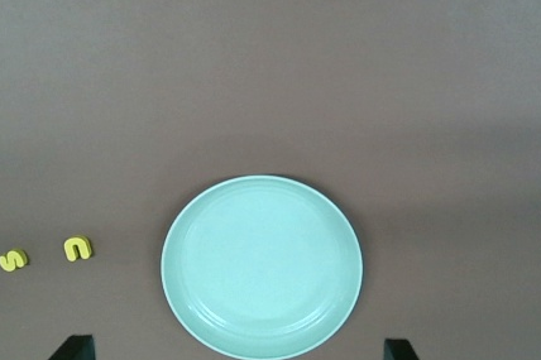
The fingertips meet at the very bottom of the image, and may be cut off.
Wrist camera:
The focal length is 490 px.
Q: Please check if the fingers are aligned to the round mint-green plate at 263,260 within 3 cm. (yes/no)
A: no
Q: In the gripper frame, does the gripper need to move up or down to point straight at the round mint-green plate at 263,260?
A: down
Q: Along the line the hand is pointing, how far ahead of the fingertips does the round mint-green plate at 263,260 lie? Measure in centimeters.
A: 33.1 cm
